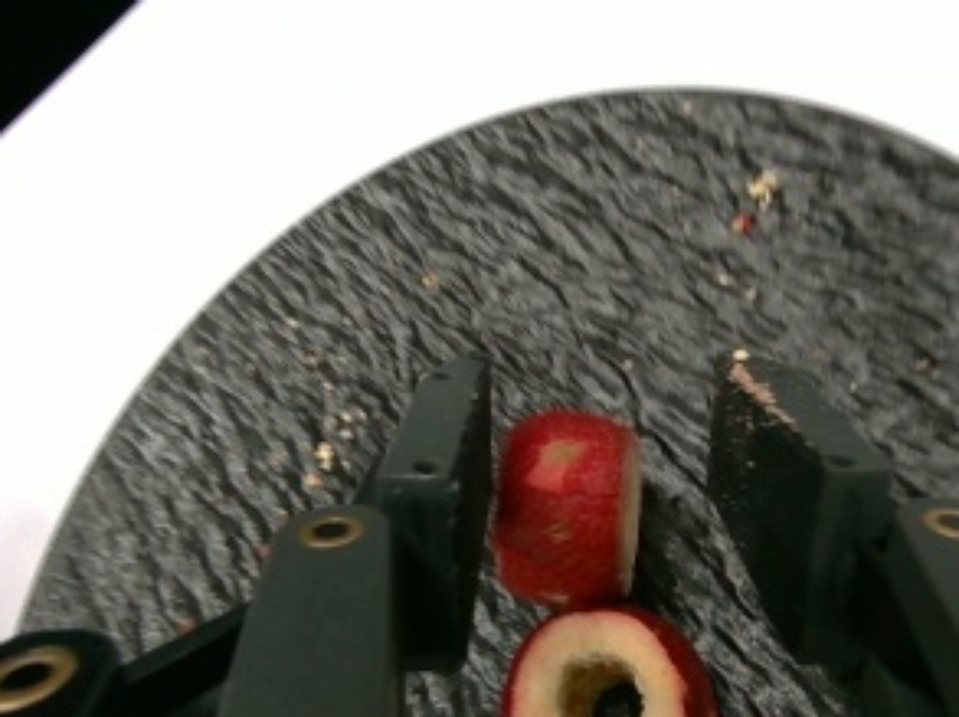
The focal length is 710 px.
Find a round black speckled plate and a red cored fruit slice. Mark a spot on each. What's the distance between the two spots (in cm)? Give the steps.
Round black speckled plate: at (538, 247), depth ≈ 16.0 cm
Red cored fruit slice: at (607, 692), depth ≈ 9.9 cm
Gap in the image plane ≈ 7.4 cm
Depth gap = 16.0 - 9.9 = 6.1 cm
Straight-line distance = √(gap in the image plane² + depth gap²) = √(7.4² + 6.1²) = 9.6 cm
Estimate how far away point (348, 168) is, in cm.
23.9
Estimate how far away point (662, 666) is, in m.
0.09
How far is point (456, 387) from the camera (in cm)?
9.3
